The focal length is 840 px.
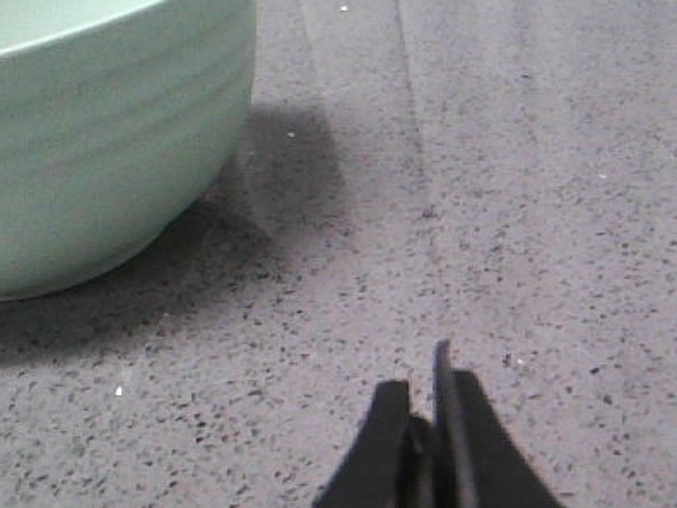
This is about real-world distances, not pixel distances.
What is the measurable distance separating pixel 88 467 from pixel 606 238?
0.554ft

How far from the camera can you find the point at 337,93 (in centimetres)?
42.9

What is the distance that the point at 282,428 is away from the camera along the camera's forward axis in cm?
22.7

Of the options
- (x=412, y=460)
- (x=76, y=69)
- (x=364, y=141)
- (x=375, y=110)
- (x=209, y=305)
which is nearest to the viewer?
(x=412, y=460)

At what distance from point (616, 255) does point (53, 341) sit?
0.596 feet

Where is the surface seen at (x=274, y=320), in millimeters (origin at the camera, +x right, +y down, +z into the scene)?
(-20, 21, 268)

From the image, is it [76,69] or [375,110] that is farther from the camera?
[375,110]

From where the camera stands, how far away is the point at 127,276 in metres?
0.307

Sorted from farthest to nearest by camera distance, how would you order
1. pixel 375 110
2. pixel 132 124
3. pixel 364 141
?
pixel 375 110, pixel 364 141, pixel 132 124

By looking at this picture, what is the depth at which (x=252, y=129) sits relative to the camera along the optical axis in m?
0.406

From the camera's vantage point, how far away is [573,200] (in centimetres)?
29.6

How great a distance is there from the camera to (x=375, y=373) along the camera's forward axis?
0.778 feet

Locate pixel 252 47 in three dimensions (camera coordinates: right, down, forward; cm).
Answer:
(-3.0, -7.2, 29.5)

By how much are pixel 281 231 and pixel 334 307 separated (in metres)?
0.057

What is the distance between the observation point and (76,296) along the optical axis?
11.89 inches

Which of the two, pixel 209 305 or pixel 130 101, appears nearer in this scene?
pixel 130 101

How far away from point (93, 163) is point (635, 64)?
267mm

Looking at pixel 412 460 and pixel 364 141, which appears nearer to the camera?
pixel 412 460

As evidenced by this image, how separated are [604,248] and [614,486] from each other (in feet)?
0.320

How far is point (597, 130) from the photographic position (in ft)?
1.114

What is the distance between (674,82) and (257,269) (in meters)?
0.209

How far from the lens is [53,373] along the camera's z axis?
26.7 cm

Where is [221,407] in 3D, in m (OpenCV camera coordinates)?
(-0.032, 0.042, 0.238)
